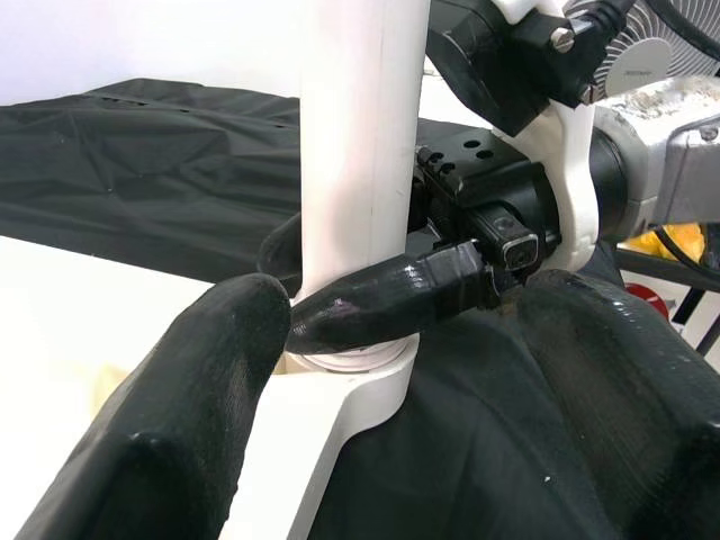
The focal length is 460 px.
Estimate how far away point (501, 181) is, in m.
0.150
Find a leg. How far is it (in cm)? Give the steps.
Location: (360, 146)
Edges: (301, 147), (413, 150)
Size in pixels = sqrt((413 - 301)^2 + (150 - 147)^2) = 112 px
Actual size: about 3.7 cm
Distance = focal length * actual size / size in pixels = 460 * 3.7 / 112 = 15.2 cm
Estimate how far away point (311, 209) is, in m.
0.155
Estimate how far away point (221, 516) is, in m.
0.066
